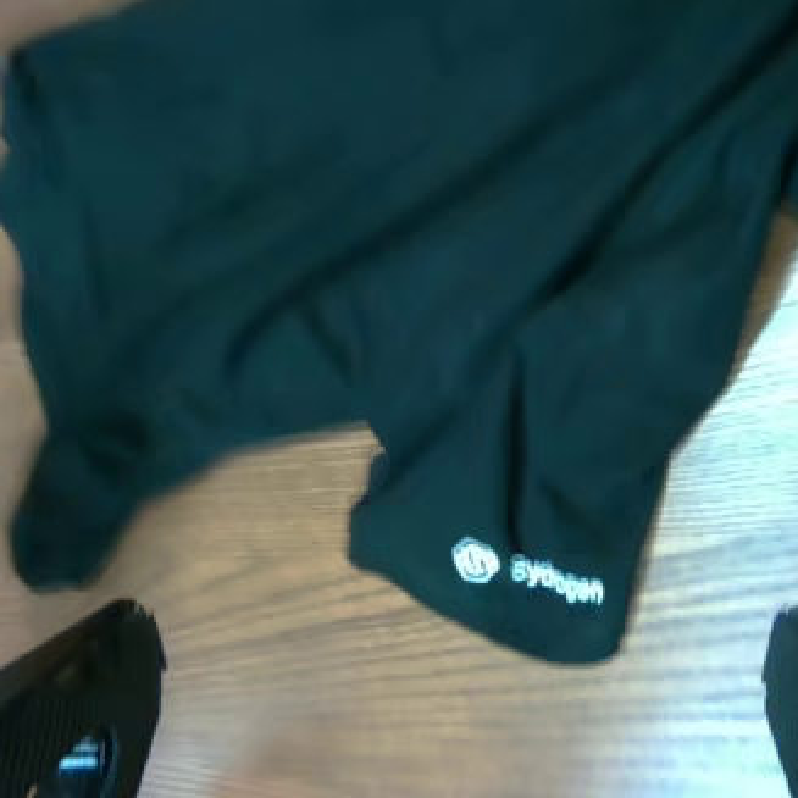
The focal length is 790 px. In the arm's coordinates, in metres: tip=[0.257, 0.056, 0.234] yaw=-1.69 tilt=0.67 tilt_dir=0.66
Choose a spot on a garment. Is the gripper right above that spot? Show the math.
Garment: at (406, 164)
Where the gripper would land: (772, 463)
Error right in the picture ≈ -0.165 m
Error up in the picture ≈ 0.136 m
Picture right, in the arm's axes = (cos(yaw), sin(yaw)) = (cos(-1.69), sin(-1.69)) = (-0.119, -0.993)
Picture up, in the arm's axes = (-sin(yaw), cos(yaw)) = (0.993, -0.119)
Move = error right × picture right + error up × picture up = -0.165 × (-0.119, -0.993) + 0.136 × (0.993, -0.119) = (0.155, 0.148) m
Goal = tip + move = (0.257, 0.056) + (0.155, 0.148) = (0.412, 0.204) m
Distance to move = √(0.155² + 0.148²) = 0.214 m
Lined up (within 0.02 m)? 0.214 ≥ 0.02, so no
